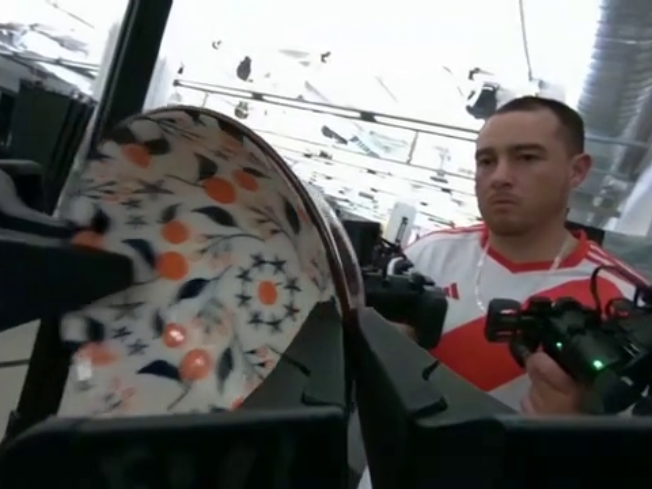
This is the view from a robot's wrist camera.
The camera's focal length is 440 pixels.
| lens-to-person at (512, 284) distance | 780 millimetres |
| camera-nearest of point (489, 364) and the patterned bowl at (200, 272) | The patterned bowl at (200, 272) |
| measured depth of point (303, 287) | 155 millimetres |
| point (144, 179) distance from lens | 168 millimetres |
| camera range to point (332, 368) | 73 millimetres |
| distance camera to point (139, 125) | 157 millimetres |
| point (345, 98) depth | 3499 millimetres |
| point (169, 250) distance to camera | 178 millimetres |
